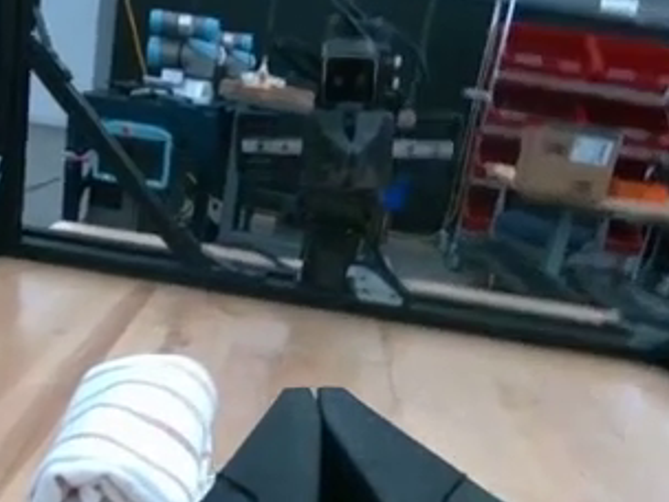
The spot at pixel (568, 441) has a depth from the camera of 0.562m.
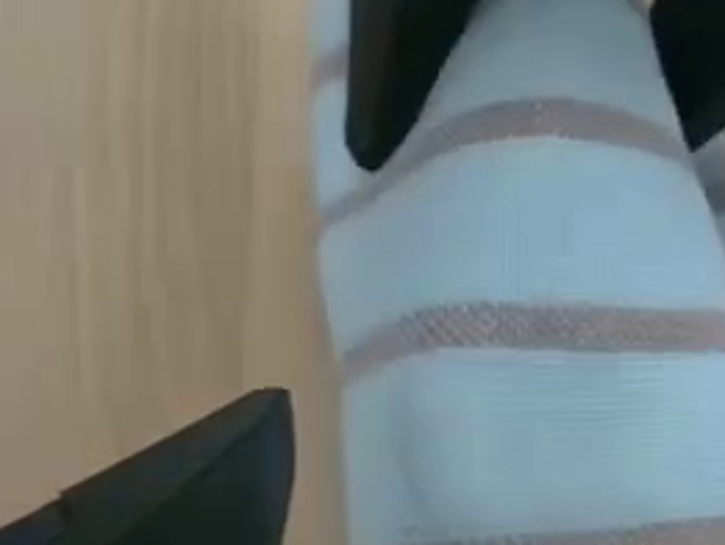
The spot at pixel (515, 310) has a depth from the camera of 0.130m.
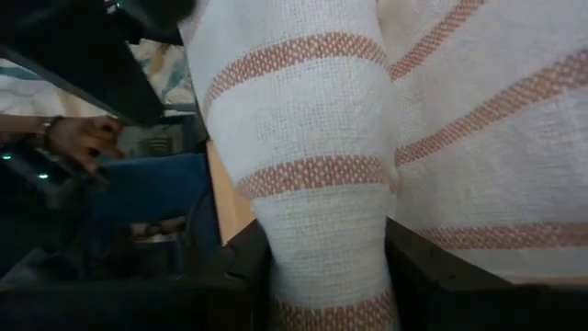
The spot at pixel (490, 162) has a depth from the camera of 0.096m.
